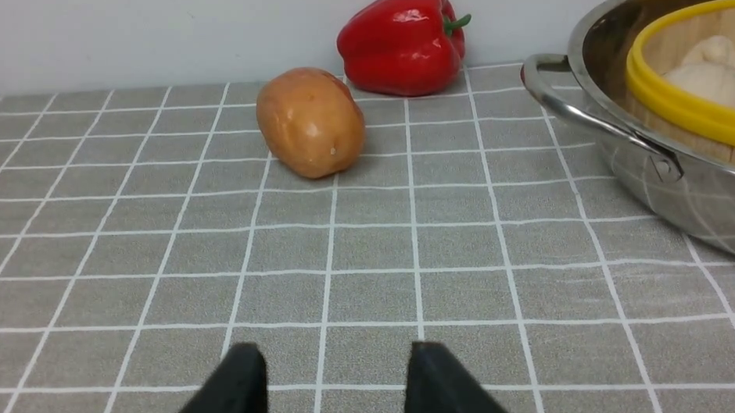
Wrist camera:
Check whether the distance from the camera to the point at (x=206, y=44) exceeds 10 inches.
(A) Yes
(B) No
(A)
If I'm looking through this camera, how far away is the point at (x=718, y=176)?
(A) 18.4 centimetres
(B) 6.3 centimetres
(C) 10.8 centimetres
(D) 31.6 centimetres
(D)
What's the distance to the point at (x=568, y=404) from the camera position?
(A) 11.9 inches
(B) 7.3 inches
(A)
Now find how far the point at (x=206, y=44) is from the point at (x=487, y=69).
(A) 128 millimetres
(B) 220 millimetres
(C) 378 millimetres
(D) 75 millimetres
(B)
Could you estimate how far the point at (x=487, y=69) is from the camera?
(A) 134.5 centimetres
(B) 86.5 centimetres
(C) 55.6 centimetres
(C)
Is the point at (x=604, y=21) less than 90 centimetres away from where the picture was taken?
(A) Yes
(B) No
(A)
